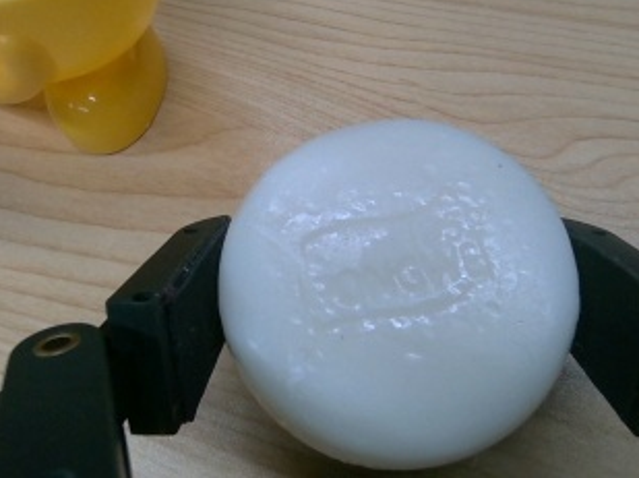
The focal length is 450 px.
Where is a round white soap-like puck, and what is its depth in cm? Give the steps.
Position in the image: (402, 301)
Opposite edges: (233, 349), (568, 237)
Apparent size = sqrt((568 - 233)**2 + (349 - 237)**2) = 353 px
True size ~ 5.9 cm
Distance = focal length * true size / apparent size = 450 * 5.9 / 353 = 7.5 cm
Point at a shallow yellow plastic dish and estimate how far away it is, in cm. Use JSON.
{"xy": [17, 38], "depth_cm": 9.0}
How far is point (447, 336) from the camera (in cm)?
6.8
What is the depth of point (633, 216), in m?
0.12
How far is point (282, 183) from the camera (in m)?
0.08
